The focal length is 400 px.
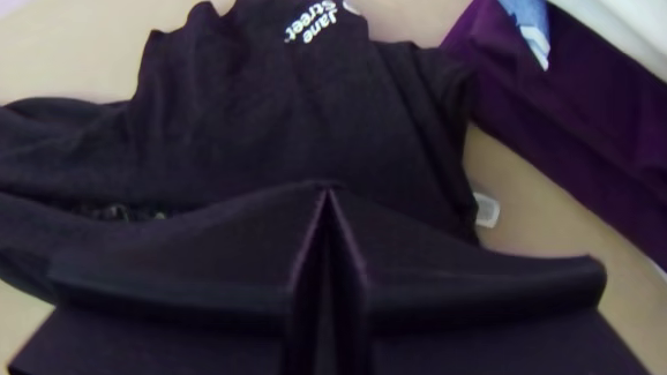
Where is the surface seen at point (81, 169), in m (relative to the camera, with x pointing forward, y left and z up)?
(0.260, 0.191, 0.004)

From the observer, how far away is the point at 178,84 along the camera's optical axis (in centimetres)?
24.8

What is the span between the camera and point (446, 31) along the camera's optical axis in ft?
0.74

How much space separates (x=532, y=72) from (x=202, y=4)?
0.23 meters

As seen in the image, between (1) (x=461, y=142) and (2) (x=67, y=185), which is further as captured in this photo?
(2) (x=67, y=185)

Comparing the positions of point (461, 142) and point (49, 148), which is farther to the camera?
point (49, 148)

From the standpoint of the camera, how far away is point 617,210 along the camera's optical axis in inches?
6.62

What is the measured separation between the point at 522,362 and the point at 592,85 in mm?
149

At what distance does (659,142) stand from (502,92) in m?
0.09

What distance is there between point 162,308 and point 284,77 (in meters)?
0.20

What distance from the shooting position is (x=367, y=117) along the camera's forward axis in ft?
0.66

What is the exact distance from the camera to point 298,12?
236 mm

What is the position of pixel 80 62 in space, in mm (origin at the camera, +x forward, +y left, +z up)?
(308, 243, 105)

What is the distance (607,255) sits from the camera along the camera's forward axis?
7.21 inches

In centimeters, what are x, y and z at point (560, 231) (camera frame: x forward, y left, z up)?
(19.4, -12.3, -3.0)

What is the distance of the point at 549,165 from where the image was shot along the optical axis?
18.7cm

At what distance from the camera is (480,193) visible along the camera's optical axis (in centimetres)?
20.9

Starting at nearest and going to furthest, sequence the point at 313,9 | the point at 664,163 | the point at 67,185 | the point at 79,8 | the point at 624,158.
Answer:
the point at 664,163 → the point at 624,158 → the point at 313,9 → the point at 67,185 → the point at 79,8

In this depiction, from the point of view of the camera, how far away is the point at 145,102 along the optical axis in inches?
9.80

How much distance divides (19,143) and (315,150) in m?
0.30

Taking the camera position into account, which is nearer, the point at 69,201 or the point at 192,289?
the point at 192,289

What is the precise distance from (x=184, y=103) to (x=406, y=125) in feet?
0.48

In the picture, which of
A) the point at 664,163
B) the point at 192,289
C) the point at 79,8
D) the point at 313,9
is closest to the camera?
the point at 192,289
